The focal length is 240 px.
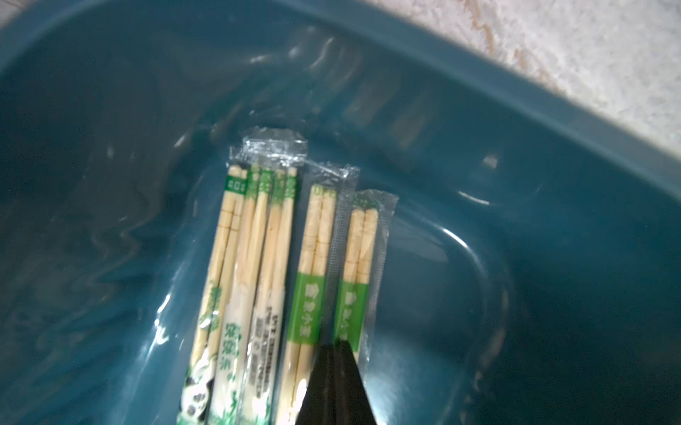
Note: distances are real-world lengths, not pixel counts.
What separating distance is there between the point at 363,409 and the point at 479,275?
6.4 centimetres

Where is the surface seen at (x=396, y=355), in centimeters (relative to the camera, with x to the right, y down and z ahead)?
(2.5, 5.3, 9.7)

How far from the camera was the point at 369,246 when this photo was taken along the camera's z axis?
9.0 cm

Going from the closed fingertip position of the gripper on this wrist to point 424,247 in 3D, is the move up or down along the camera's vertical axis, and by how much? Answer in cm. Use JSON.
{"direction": "up", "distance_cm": 3.9}

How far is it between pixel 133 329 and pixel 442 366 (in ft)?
0.41

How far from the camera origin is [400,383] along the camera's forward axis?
98 mm

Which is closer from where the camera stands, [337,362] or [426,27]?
[337,362]

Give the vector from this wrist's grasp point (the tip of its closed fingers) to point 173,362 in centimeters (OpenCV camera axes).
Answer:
(-6.7, 0.7, 0.5)

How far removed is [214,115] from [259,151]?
0.02 metres

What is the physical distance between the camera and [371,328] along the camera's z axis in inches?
3.69

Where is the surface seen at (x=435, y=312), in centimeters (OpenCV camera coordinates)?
(4.1, 3.6, 9.7)

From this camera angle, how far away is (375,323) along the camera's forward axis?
0.09 meters

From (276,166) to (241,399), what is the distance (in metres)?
0.08

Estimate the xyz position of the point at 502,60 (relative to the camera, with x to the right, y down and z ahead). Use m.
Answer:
(0.071, -0.062, 0.101)

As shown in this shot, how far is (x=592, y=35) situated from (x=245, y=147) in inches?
5.82

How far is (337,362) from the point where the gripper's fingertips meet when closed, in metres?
0.02

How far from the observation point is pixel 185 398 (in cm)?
8.8

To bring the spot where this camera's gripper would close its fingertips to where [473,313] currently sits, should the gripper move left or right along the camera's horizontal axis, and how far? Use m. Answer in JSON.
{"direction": "right", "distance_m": 0.057}

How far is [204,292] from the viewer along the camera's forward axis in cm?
8.9

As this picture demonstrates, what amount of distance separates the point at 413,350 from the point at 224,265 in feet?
0.27

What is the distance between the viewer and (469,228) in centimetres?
8.7

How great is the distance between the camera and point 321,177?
0.293 feet

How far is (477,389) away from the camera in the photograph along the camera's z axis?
98 mm

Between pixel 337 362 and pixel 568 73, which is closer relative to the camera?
pixel 337 362
